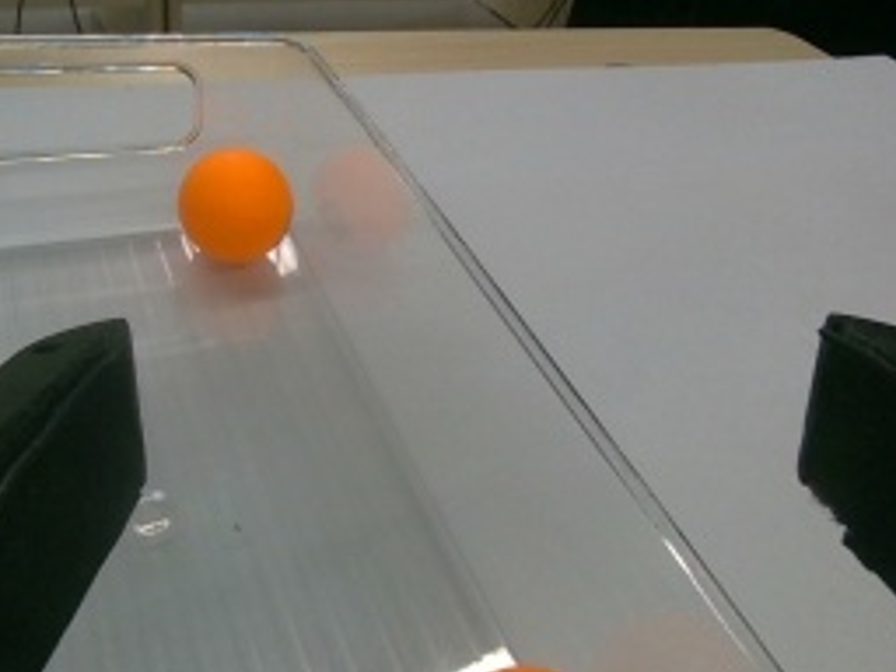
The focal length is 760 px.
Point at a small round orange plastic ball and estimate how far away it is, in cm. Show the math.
Location: (232, 190)
Edges: (196, 245), (275, 165)
Span in the image = √((275 − 196)² + (245 − 165)²) = 112 px
True span ≈ 3.9 cm
Depth = focal length × true span ÷ span in the image = 760 × 3.9 ÷ 112 = 26.5 cm
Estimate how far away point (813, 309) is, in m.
0.336
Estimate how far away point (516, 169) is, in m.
0.378
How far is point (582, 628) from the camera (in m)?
0.174
